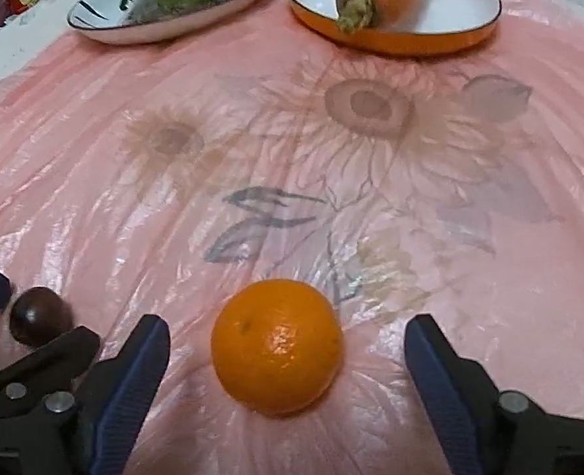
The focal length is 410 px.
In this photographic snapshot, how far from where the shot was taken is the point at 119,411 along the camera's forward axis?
7.9 centimetres

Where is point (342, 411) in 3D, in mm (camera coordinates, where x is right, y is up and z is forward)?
(17, -59, 127)

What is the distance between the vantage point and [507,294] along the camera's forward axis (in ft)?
0.461

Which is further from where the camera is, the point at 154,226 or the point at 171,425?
the point at 154,226

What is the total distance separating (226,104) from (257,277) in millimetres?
103

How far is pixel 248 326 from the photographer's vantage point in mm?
120

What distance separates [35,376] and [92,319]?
4.4cm

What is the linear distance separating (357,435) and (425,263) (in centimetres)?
6.9

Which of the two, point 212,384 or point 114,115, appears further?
point 114,115

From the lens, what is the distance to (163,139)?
0.194 m

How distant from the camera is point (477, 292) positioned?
142mm

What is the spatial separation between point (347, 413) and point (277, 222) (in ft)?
0.265

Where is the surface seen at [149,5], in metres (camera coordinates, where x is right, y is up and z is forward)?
(-0.130, 0.208, 0.308)

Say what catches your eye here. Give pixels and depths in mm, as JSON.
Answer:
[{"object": "orange", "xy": [277, 346], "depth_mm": 116}, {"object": "dark fruit", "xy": [38, 315], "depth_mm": 136}]

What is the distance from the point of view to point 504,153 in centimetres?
18.0

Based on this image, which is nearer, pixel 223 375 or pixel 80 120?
pixel 223 375

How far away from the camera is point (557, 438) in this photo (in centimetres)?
6.5

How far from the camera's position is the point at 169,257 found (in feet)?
0.530
